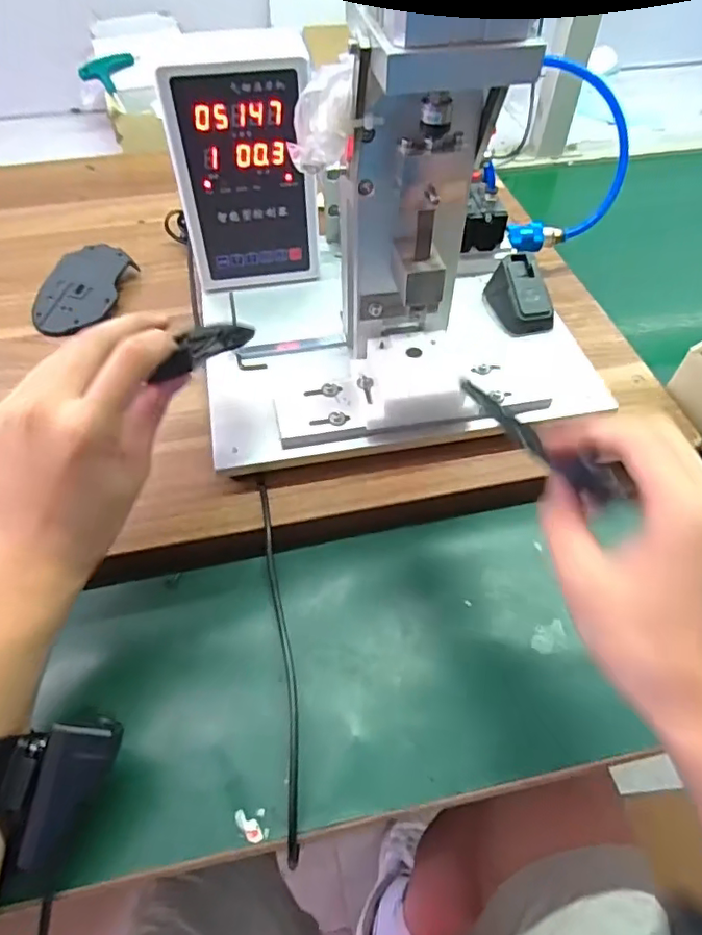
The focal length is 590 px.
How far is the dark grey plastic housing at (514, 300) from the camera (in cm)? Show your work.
Opposite edges: (506, 256), (539, 333)
True span: about 7.1 cm
Span in the image = sqrt((539 - 506)^2 + (333 - 256)^2) = 84 px
Depth = focal length * true span / span in the image = 590 * 7.1 / 84 = 49.9 cm
